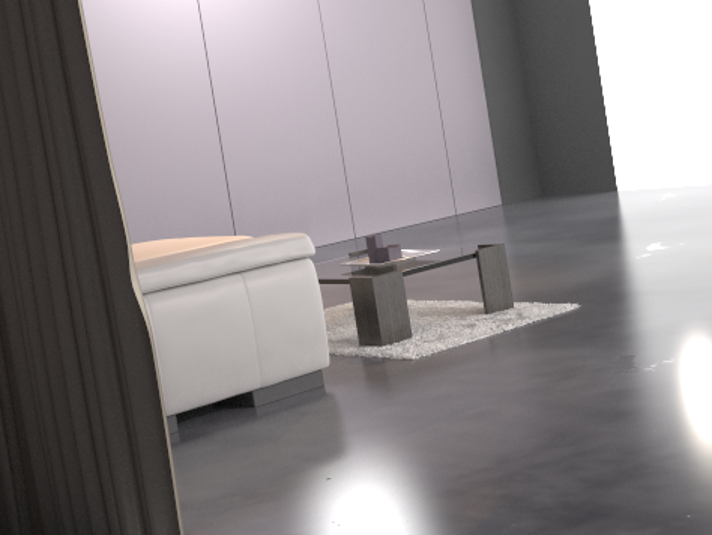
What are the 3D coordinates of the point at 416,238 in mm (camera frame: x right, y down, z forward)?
(422, -203, 9215)

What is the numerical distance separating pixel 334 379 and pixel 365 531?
177cm

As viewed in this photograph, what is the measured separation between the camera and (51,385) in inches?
91.6

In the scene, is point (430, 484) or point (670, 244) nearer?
point (430, 484)

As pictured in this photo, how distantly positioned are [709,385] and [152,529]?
207 centimetres

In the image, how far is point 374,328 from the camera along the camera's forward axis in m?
5.15

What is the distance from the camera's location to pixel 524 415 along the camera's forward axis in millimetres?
3747

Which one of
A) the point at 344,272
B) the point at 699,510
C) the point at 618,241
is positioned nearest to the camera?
the point at 699,510

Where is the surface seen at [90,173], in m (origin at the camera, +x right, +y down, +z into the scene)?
(-0.40, -0.14, 2.05)

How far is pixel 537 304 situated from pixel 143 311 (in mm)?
3654

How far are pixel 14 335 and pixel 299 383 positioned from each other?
7.22ft

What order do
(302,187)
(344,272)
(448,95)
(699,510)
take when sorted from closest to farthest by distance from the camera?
(699,510) → (344,272) → (302,187) → (448,95)

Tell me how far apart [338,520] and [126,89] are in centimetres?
617

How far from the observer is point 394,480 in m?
3.34

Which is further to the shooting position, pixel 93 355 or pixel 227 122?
pixel 227 122

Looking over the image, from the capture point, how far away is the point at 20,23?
221cm

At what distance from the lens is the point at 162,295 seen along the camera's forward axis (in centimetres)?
427

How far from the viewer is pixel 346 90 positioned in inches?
388

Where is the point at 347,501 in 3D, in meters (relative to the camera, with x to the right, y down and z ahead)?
(-0.02, 0.55, 3.23)

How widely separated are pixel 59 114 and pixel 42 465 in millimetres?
694

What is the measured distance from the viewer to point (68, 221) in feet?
7.04

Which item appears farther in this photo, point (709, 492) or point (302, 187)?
point (302, 187)

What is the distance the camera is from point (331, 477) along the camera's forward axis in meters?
3.47
